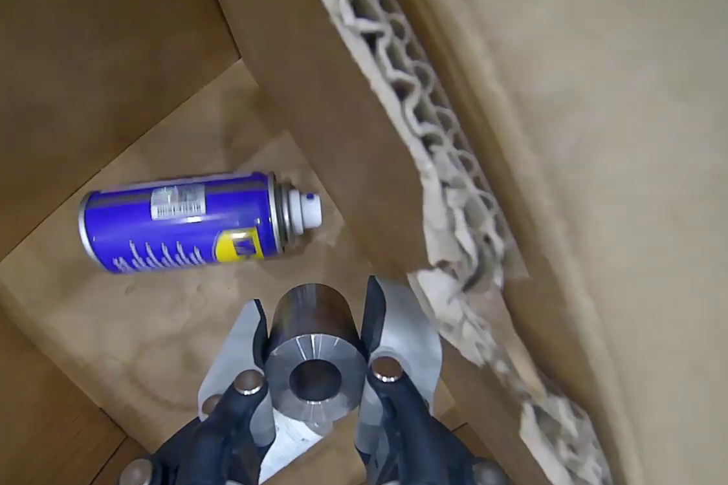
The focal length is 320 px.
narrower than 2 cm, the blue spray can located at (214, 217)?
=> Nope
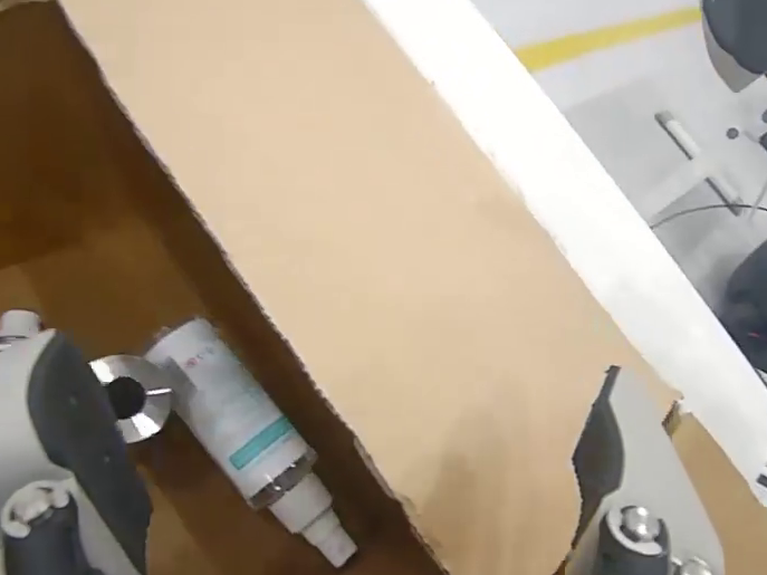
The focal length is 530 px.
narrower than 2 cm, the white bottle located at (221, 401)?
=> Nope
